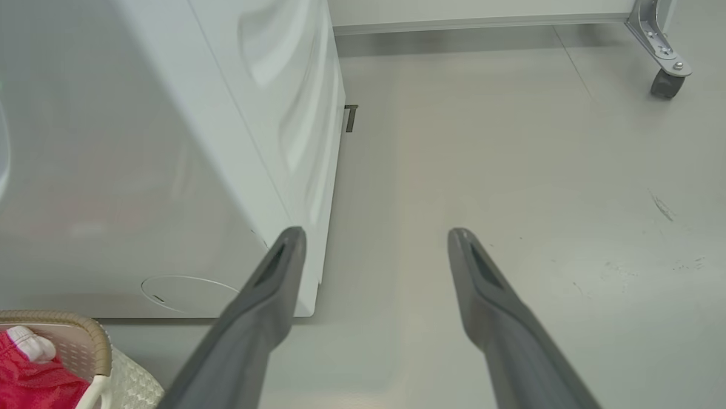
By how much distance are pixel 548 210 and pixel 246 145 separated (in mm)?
413

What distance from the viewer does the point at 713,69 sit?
64.7cm

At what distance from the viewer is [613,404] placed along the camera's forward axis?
1.118 ft

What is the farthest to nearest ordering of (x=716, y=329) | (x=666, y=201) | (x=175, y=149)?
(x=666, y=201)
(x=716, y=329)
(x=175, y=149)

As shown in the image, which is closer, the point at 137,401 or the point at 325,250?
the point at 137,401

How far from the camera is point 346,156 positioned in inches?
23.68

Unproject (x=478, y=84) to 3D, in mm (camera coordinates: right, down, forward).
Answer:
(217, -225, 688)

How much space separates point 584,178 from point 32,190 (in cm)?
60.6

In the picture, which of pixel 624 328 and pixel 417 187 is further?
pixel 417 187

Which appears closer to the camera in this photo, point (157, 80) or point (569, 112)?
point (157, 80)

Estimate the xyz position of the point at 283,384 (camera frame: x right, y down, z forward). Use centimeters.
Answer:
(-8.4, 19.1, 38.5)

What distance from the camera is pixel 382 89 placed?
713 mm

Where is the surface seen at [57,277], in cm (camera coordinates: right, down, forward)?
(-29.1, 6.9, 33.7)

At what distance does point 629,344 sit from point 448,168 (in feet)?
1.017

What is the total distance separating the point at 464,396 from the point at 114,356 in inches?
12.43

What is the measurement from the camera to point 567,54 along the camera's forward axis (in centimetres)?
72.4

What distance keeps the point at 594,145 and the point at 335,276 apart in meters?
0.442

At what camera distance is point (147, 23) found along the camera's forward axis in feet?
0.511

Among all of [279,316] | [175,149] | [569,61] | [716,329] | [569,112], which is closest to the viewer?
[279,316]

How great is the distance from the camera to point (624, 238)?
1.484ft

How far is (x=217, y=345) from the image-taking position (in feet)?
0.219

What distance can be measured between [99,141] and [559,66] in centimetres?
76.3

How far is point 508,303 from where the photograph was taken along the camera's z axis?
79mm
